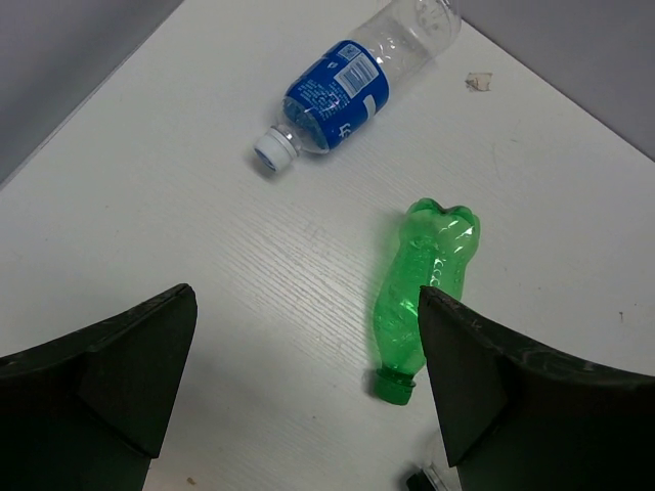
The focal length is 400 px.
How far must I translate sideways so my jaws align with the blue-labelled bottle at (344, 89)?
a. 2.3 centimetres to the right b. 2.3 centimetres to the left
a

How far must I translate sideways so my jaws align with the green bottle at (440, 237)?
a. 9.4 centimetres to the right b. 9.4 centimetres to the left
a

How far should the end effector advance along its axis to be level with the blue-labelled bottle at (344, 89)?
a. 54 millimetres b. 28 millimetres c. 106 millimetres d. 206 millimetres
d

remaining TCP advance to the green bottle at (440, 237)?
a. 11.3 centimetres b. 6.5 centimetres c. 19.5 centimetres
a

